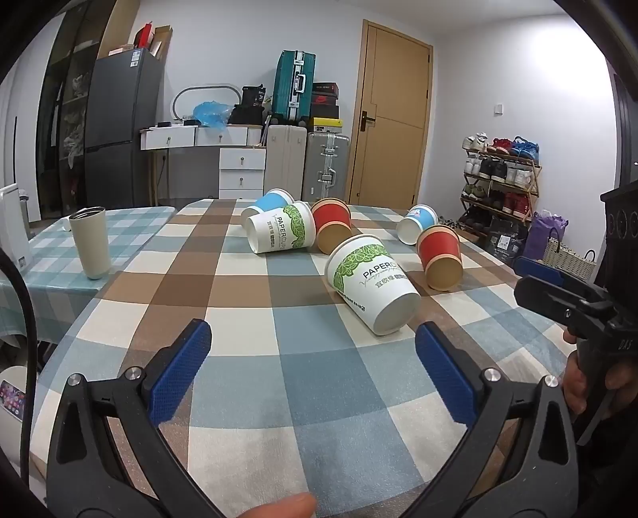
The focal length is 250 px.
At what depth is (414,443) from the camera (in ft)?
0.425

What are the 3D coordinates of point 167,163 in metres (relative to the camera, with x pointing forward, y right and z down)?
(2.156, -1.553, -0.943)

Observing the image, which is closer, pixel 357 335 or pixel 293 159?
pixel 357 335

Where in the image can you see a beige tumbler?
(90, 240)

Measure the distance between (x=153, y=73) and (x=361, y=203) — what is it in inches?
115.68

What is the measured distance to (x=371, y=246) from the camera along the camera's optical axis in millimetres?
275

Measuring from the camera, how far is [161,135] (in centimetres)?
155.8

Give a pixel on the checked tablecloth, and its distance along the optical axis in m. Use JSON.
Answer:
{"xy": [238, 358], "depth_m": 0.200}

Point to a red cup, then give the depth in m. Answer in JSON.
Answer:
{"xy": [440, 254], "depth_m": 0.335}

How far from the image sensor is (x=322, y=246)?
0.419 metres

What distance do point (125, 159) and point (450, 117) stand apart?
391.7 cm

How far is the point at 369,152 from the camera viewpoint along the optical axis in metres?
2.882

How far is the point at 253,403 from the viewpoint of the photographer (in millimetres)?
158

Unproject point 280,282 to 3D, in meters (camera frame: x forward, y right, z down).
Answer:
(0.330, -0.044, 0.042)

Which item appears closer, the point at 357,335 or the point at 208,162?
the point at 357,335

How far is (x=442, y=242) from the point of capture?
353 mm

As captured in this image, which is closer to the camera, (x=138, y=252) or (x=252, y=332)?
(x=252, y=332)

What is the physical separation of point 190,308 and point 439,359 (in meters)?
0.261

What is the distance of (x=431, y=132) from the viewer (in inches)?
119.71

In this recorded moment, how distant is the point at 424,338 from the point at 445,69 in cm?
426.7

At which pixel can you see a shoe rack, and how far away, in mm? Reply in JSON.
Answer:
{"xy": [501, 179], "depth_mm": 1697}
